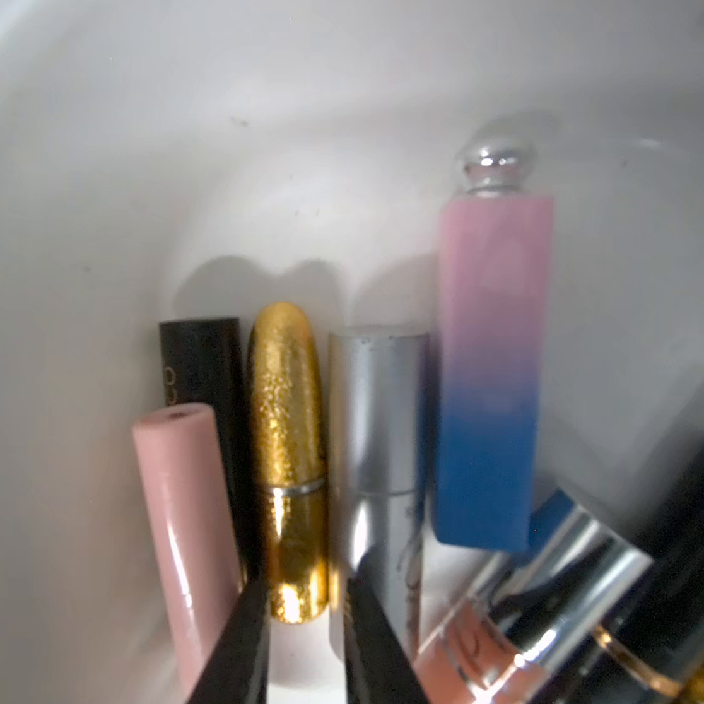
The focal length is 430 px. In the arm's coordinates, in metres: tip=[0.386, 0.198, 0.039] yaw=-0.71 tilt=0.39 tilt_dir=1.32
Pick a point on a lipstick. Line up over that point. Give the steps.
Lipstick: at (286, 384)
Going straight down, the gripper lands at: (319, 587)
Error right in the picture: about -0.009 m
Error up in the picture: about 0.045 m
Picture right, in the arm's axes = (cos(yaw), sin(yaw)) = (cos(-0.71), sin(-0.71)) = (0.758, -0.652)
Picture up, in the arm's axes = (-sin(yaw), cos(yaw)) = (0.652, 0.758)
Move = error right * picture right + error up * picture up = -0.009 * (0.758, -0.652) + 0.045 * (0.652, 0.758) = (0.023, 0.040) m
Target = tip + move = (0.386, 0.198) + (0.023, 0.040) = (0.409, 0.238) m
Length of the move = sqrt(0.023^2 + 0.040^2) = 0.046 m
Lined up to begin with (within 0.02 m)? 0.046 >= 0.02, so no
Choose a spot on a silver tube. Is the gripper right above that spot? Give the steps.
Silver tube: at (378, 395)
Going straight down, the gripper lands at: (319, 587)
Error right in the picture: about 0.012 m
Error up in the picture: about 0.044 m
Picture right, in the arm's axes = (cos(yaw), sin(yaw)) = (cos(-0.71), sin(-0.71)) = (0.758, -0.652)
Picture up, in the arm's axes = (-sin(yaw), cos(yaw)) = (0.652, 0.758)
Move = error right * picture right + error up * picture up = 0.012 * (0.758, -0.652) + 0.044 * (0.652, 0.758) = (0.038, 0.026) m
Target = tip + move = (0.386, 0.198) + (0.038, 0.026) = (0.424, 0.224) m
Length of the move = sqrt(0.038^2 + 0.026^2) = 0.046 m
Lined up (within 0.02 m)? 0.046 >= 0.02, so no
